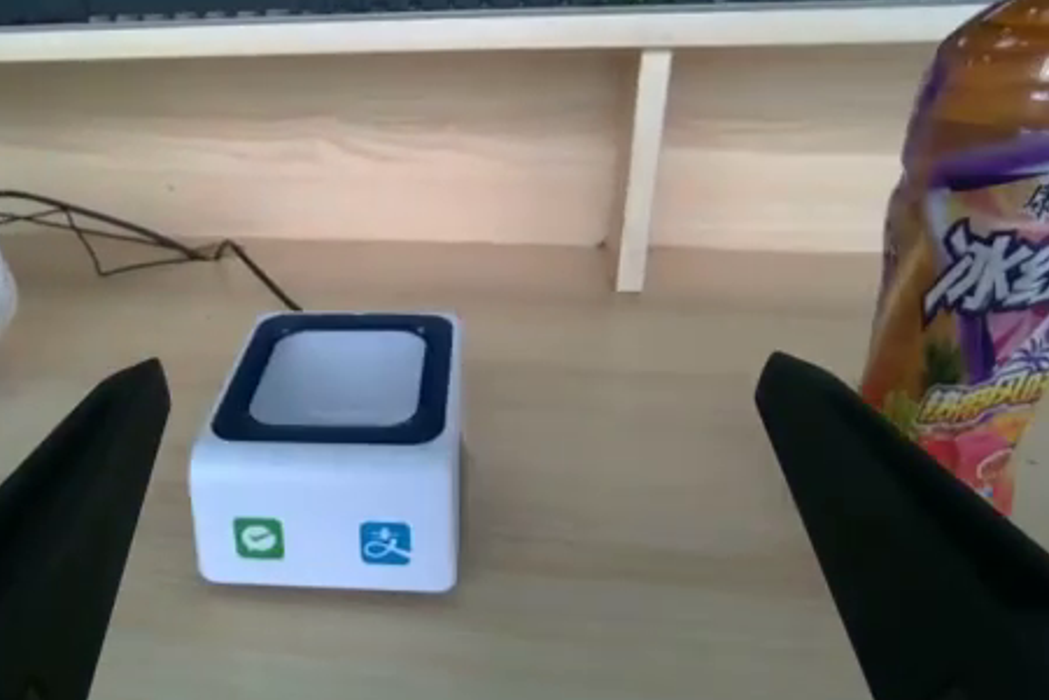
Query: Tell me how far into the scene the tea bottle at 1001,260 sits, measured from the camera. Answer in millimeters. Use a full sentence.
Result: The z-distance from the camera to the tea bottle at 1001,260 is 227 millimeters.
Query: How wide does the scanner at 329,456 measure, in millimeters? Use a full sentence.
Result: From the image, the width of the scanner at 329,456 is estimated at 95 millimeters.
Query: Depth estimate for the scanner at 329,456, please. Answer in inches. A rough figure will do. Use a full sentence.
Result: The camera is separated from the scanner at 329,456 by 10 inches.
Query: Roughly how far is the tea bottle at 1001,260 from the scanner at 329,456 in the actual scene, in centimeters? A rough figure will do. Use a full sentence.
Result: The distance of the tea bottle at 1001,260 from the scanner at 329,456 is about 22 centimeters.
